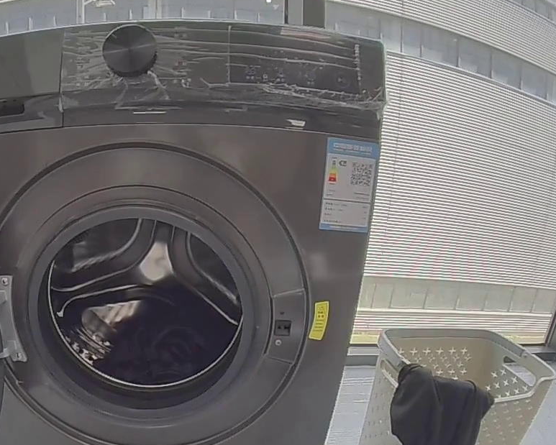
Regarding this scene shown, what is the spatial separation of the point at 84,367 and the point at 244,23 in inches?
21.01

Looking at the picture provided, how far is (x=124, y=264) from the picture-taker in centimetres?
50.1

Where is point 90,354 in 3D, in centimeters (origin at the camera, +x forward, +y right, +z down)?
(51.6, -29.5, 20.2)

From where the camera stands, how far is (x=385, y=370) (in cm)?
75.5

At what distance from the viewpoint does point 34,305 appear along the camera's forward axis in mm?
413

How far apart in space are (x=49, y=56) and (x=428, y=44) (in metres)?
1.314

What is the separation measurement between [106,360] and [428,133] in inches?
51.08

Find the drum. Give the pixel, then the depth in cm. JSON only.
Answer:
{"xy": [144, 247], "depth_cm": 49.9}

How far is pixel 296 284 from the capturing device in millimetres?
485

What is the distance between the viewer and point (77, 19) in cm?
104.2

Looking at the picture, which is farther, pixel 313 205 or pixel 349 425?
pixel 349 425

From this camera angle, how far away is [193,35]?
41.1 cm

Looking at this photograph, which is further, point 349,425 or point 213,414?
point 349,425

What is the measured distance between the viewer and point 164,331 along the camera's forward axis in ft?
1.844

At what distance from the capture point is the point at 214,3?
113.4 centimetres

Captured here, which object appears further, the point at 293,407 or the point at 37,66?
the point at 293,407

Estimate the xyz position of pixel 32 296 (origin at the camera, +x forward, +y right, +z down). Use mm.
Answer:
(411, -316, 84)

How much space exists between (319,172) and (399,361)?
0.441m
